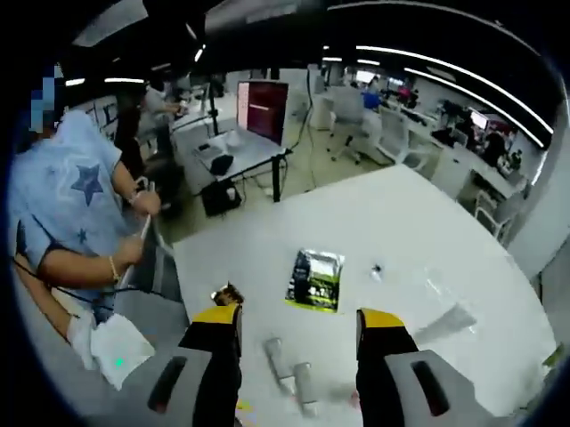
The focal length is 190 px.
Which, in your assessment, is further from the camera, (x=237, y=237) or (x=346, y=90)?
(x=346, y=90)

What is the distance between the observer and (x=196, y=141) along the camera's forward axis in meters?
1.40

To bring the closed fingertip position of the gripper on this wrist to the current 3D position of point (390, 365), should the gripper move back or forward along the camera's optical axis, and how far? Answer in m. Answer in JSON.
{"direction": "back", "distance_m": 0.079}

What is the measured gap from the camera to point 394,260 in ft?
1.55

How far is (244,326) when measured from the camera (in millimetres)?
341

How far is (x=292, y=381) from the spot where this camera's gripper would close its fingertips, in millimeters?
254

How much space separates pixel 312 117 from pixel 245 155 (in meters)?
3.23

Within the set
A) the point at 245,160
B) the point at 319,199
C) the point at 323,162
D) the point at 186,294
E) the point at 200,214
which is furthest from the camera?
the point at 323,162

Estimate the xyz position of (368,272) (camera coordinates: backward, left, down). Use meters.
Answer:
(-0.444, -0.182, 0.127)

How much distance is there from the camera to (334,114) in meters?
2.14

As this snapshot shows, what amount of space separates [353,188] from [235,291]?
0.56 metres

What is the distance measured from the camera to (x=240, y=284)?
0.41 m

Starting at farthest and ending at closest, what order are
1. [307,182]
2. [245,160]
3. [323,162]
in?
1. [323,162]
2. [307,182]
3. [245,160]

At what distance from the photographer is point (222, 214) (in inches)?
63.87

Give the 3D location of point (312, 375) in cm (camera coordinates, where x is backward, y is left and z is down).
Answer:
(-27.1, -3.0, 29.2)

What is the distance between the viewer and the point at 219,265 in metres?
0.44

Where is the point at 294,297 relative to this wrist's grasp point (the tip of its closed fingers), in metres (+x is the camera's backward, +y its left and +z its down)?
(-0.266, 0.016, 0.110)

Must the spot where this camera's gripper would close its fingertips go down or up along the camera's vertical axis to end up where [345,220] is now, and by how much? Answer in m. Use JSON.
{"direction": "up", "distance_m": 0.063}

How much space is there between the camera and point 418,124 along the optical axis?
211.4 cm

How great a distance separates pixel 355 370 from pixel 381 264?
28.2cm

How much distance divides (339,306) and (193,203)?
71.07 inches

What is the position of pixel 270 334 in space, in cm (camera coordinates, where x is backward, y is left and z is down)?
(-33.1, 5.3, 22.8)

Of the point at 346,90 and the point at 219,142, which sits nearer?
the point at 219,142

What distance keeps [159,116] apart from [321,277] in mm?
2254

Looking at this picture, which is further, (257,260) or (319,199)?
(319,199)

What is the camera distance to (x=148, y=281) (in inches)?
19.31

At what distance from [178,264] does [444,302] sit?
74.0cm
